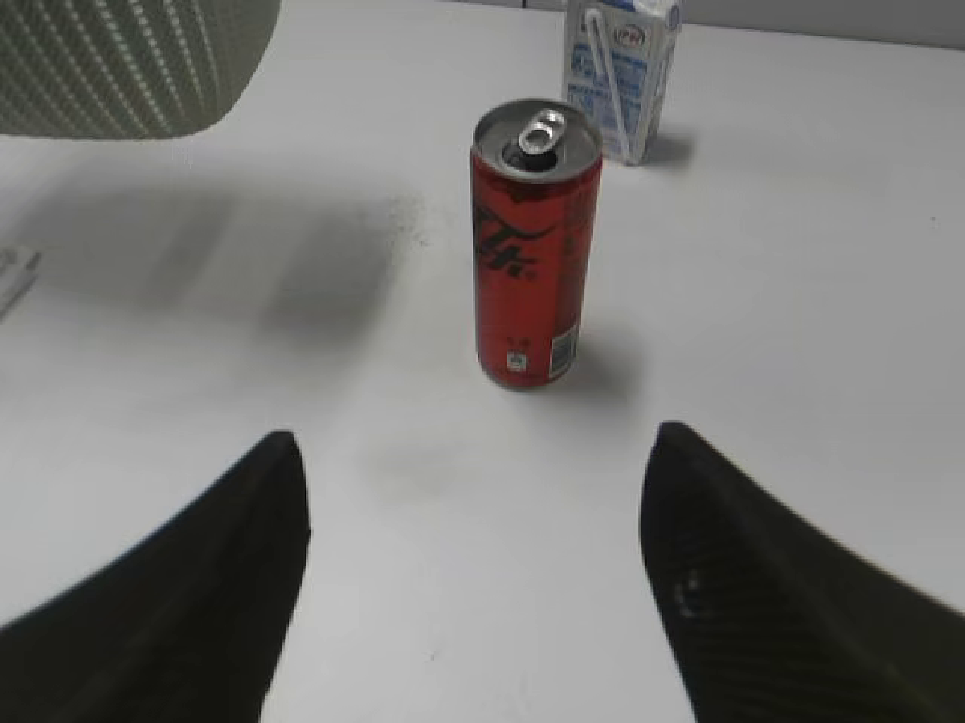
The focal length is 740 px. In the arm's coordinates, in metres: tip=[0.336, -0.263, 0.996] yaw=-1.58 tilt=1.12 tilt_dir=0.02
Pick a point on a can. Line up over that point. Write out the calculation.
Can: at (537, 149)
Spot straight below the gripper: below the image
Offset right in the image ~ 0.023 m
Offset up in the image ~ 0.188 m
Image right, in the arm's axes = (cos(yaw), sin(yaw)) = (cos(-1.58), sin(-1.58)) = (-0.009, -1.000)
Image up, in the arm's axes = (-sin(yaw), cos(yaw)) = (1.000, -0.009)
Move = offset right * image right + offset up * image up = 0.023 * (-0.009, -1.000) + 0.188 * (1.000, -0.009) = (0.188, -0.025) m
New position = tip + move = (0.336, -0.263) + (0.188, -0.025) = (0.524, -0.288) m
Length of the move = sqrt(0.188**2 + (-0.025)**2) = 0.190 m
Lined up already (within 0.02 m)? 0.190 >= 0.02, so no
